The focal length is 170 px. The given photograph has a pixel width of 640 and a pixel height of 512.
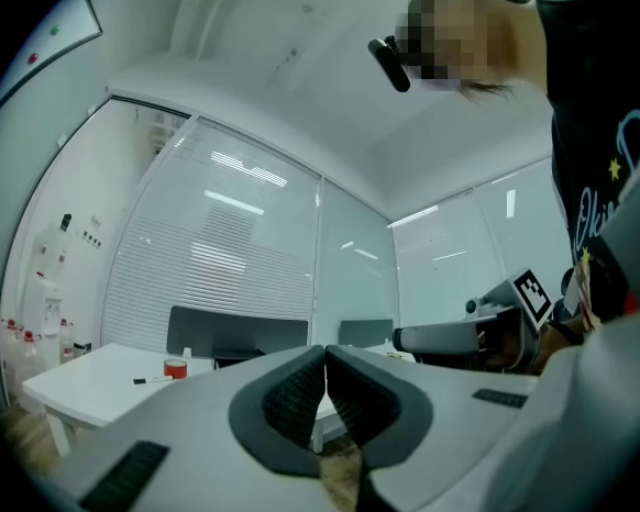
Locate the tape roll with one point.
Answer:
(176,367)

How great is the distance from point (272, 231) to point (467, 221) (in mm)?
1959

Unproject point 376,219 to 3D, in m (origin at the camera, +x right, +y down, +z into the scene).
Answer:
(0.711, -0.468, 2.001)

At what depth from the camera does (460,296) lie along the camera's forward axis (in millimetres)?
1321

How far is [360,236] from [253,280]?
45.44 inches

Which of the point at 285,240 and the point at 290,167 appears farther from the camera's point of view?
the point at 290,167

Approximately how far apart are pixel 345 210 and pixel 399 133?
2.121 metres

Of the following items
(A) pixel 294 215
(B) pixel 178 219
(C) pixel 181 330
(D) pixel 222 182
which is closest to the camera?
(C) pixel 181 330

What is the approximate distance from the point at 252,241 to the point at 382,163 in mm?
2617

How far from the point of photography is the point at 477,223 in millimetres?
1322

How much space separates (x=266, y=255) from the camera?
1.046m

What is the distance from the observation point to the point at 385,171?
96.77 inches

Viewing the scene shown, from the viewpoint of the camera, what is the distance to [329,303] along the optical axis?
123.7 cm

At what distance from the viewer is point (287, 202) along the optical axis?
125.7 centimetres

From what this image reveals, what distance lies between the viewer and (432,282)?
1592 millimetres

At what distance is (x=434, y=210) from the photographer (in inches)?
69.31

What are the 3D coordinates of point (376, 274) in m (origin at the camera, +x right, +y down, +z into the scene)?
(0.605, 0.193, 1.707)

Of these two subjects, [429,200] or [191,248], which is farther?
[429,200]
